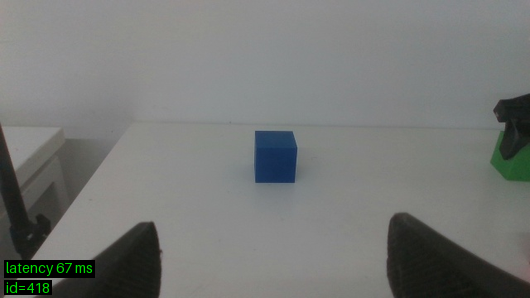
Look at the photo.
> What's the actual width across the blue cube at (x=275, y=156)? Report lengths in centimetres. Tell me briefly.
I'd put it at 5.3 centimetres.
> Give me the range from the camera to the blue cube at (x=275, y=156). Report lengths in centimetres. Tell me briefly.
The depth is 46.7 centimetres.
